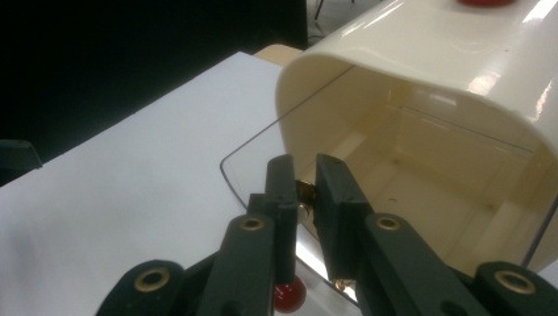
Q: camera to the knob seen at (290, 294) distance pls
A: About 0.116 m.
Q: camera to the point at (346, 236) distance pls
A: About 0.075 m.
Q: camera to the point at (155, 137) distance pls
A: About 0.444 m.
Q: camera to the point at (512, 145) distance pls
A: About 0.230 m.
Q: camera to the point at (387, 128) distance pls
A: About 0.273 m.
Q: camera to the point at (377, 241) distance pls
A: About 0.062 m.
